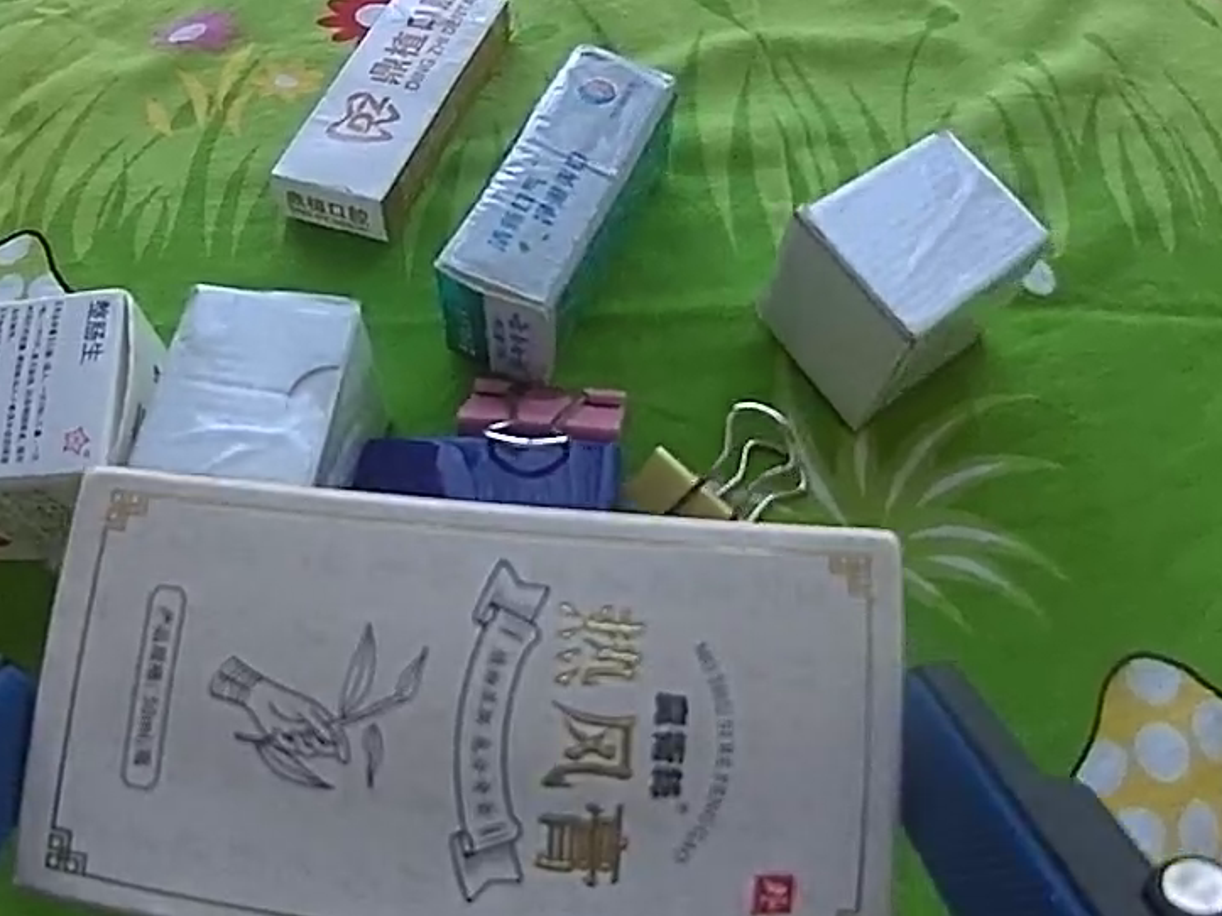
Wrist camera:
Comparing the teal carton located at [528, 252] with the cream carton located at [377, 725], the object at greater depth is the teal carton.
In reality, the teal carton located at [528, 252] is 1.1 inches wide.
